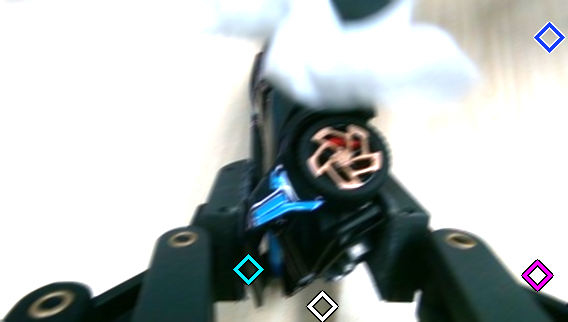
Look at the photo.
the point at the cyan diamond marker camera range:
0.077 meters
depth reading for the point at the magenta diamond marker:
0.125 meters
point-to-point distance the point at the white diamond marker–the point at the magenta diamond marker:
0.084 meters
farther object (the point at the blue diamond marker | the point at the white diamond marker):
The point at the blue diamond marker
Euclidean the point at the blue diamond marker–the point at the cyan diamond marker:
0.220 meters
